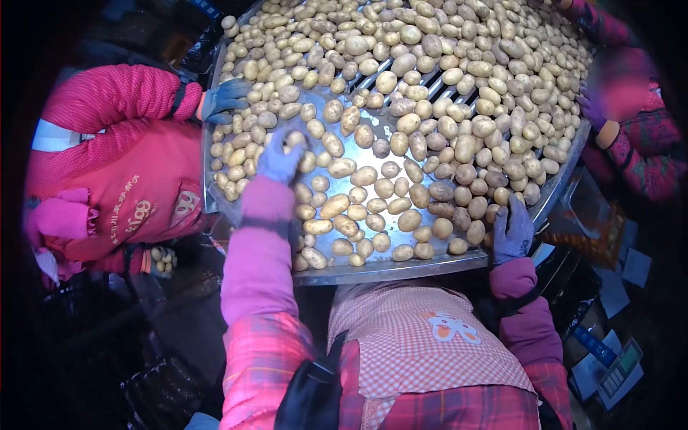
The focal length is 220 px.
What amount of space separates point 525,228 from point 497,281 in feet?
0.368

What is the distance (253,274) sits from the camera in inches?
10.56

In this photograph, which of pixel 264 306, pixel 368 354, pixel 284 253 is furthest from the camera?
pixel 284 253

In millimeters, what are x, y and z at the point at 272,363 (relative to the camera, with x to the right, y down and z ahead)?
(-87, 139, 179)

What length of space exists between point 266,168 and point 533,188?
0.529 metres

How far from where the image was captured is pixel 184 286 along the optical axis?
1.563 meters

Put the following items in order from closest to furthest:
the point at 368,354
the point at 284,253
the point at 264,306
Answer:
the point at 368,354 < the point at 264,306 < the point at 284,253

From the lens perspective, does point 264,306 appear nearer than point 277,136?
Yes

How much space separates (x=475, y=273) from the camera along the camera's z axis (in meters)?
0.713

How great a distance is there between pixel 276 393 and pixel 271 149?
357 mm

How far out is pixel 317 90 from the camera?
426 mm

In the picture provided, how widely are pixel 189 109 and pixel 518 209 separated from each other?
2.437ft

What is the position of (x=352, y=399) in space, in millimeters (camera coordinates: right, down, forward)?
(-5, 141, 139)

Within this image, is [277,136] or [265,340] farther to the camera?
[277,136]

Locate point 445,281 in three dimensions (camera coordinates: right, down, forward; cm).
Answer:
(28.2, 17.9, 66.2)

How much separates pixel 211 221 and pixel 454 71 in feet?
2.579

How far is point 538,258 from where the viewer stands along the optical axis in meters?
0.724

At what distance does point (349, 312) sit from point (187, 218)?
60.0 cm

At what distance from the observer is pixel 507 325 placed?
292 mm

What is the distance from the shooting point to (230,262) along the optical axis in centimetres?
27.2

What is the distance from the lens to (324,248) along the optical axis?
0.488m

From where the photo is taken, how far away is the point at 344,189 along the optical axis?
464mm
